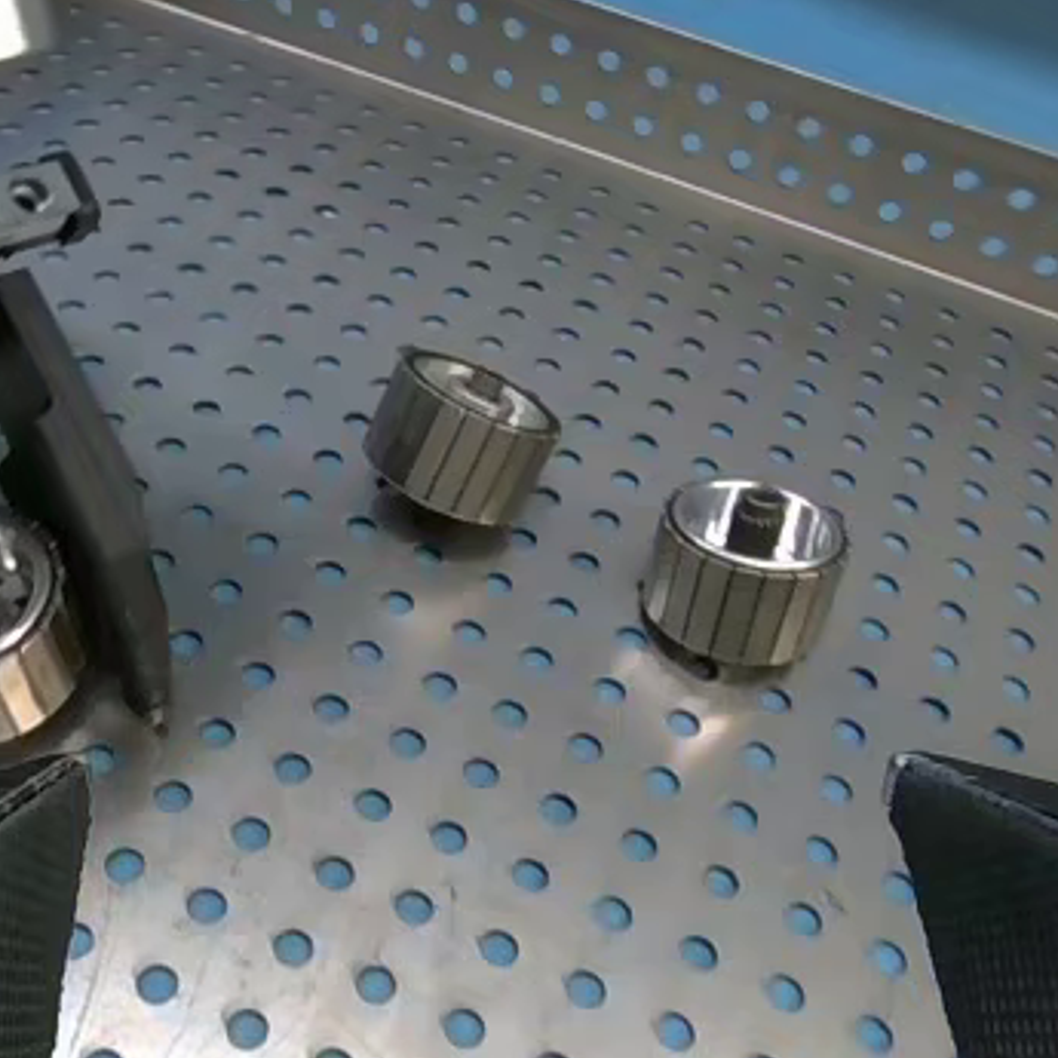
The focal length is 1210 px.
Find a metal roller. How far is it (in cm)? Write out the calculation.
Pixel: (464, 437)
Edge pixels: (381, 401), (535, 478)
Apparent size = √((535 - 381)² + (478 - 401)²) = 172 px
True size ≈ 3.5 cm
Distance from the camera = focal length · true size / apparent size = 1210 · 3.5 / 172 = 24.6 cm
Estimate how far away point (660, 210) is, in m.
0.35
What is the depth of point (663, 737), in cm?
22.7
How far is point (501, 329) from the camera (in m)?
0.30
